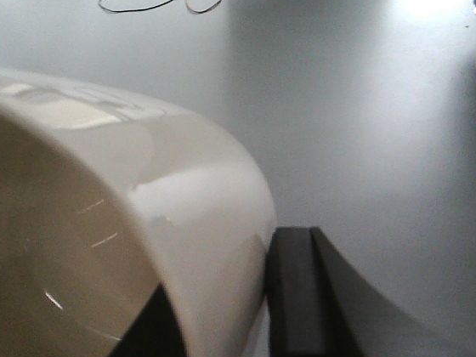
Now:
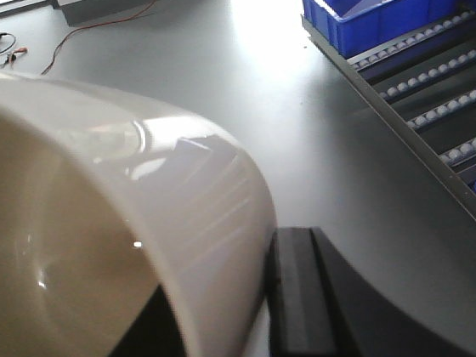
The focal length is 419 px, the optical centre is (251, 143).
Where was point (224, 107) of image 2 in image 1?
[369, 68]
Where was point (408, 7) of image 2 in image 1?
out of view
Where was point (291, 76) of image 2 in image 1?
[446, 51]
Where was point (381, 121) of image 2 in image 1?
out of view
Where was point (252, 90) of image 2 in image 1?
[401, 57]
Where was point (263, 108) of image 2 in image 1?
[409, 76]
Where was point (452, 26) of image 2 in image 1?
out of view
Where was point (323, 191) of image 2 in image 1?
[454, 167]
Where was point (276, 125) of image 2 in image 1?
[419, 95]
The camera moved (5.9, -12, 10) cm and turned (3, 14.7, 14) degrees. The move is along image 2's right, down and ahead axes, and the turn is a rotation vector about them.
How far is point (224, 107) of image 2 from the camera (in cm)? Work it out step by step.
Match in image 1: (369, 68)
Lens distortion: small
With the camera's turn undone = (369, 68) rotated by (-3, -14.7, -14) degrees = (241, 80)
Disparity in y = 80 - 107 = -27 px
Pixels from centre = 80 - 143 = -63 px
Depth = (focal length × move down - pixels from centre × move ahead) / disparity = (419 × (-12) - (-63) × 10) / (-27) = (-5028 - (-630)) / (-27) = -4398 / (-27) = 162.9 cm
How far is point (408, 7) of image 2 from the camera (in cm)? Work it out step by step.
Match in image 1: out of view, so can't triangulate
Depth by eye ≈ 139.4 cm
